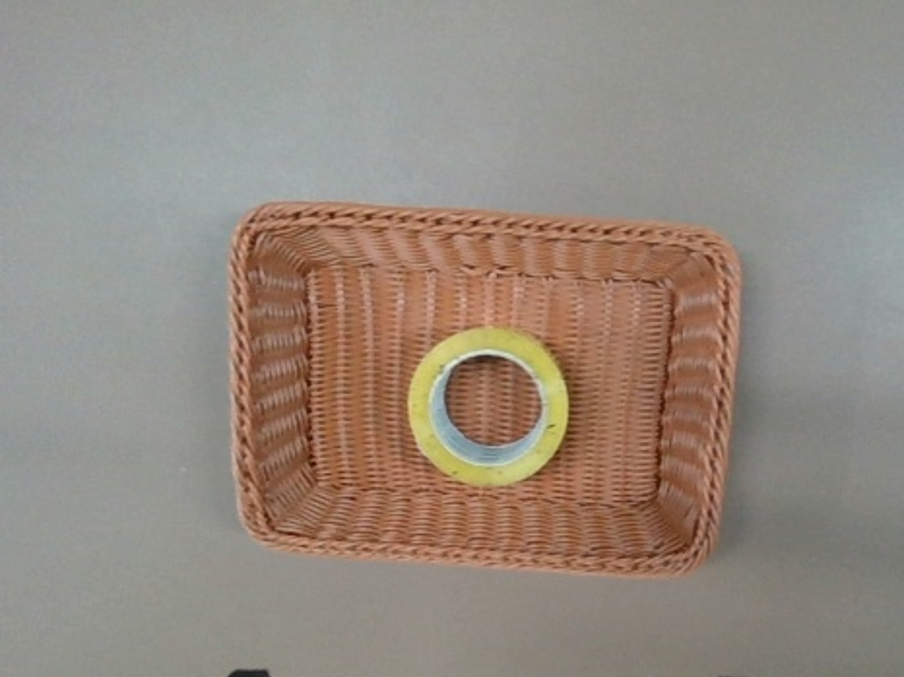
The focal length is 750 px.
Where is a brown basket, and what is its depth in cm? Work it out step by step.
Position in the image: (344, 290)
Opposite edges: (234, 373), (729, 404)
Size in pixels = √((729 - 234)² + (404 - 373)²) = 496 px
Real size ≈ 34.4 cm
Distance = focal length × real size / size in pixels = 750 × 34.4 / 496 = 52.0 cm
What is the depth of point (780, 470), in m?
0.589
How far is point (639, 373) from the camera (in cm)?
57.3
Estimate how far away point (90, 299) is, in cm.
57.3
